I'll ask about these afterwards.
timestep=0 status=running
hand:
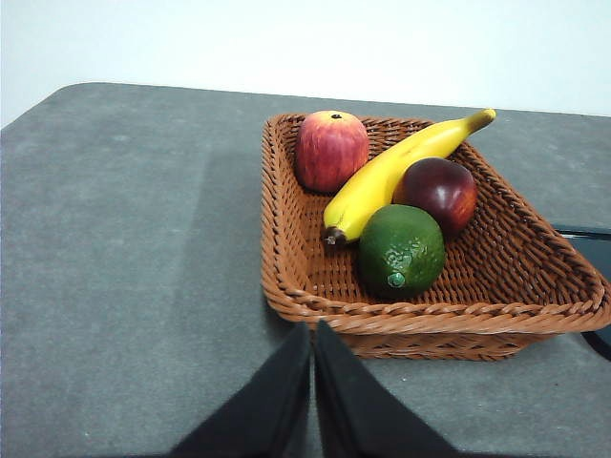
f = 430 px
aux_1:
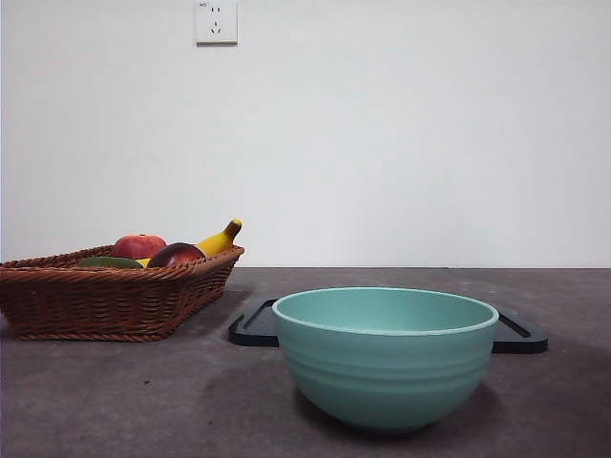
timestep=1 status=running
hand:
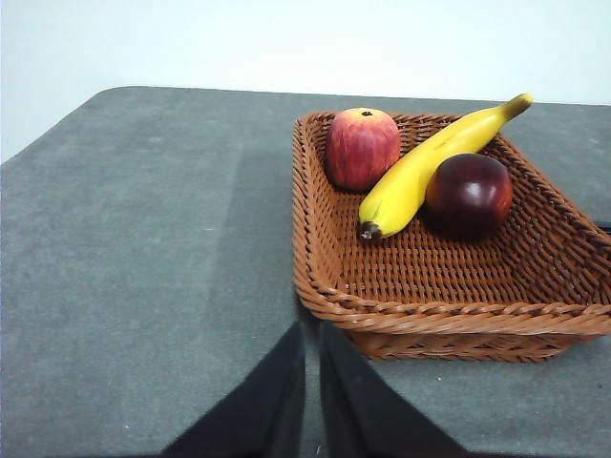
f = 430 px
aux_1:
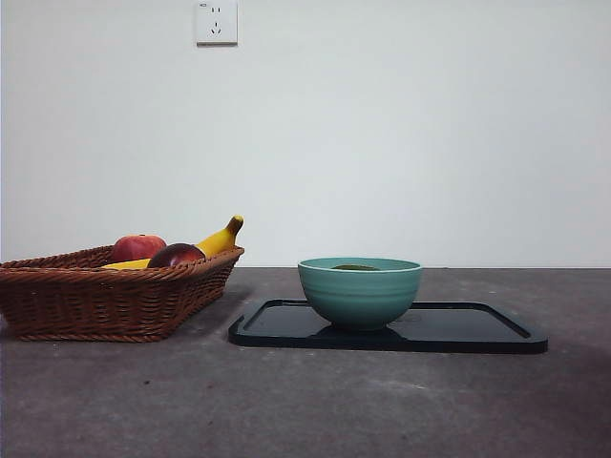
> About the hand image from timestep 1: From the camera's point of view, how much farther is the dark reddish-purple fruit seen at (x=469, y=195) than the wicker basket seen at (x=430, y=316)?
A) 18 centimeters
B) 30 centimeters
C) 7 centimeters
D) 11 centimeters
D
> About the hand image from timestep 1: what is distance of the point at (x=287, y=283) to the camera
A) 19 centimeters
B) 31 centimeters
B
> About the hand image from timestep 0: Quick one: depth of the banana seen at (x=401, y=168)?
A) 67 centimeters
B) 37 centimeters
B
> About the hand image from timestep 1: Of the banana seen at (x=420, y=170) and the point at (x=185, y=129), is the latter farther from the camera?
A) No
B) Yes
B
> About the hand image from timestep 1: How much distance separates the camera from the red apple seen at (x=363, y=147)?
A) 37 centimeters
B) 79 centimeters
A
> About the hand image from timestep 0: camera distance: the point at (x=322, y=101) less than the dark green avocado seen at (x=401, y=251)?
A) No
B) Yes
A
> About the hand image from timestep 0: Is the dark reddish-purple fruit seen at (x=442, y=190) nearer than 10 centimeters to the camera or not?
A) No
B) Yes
A
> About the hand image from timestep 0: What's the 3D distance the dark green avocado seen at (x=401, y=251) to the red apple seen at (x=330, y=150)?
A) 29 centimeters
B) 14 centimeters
B
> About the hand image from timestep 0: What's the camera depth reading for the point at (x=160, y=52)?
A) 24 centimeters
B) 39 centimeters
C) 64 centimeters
C
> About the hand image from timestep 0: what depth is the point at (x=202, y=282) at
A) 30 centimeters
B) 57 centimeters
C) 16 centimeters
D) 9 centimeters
A
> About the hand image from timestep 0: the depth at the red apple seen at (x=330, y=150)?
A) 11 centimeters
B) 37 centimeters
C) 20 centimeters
B
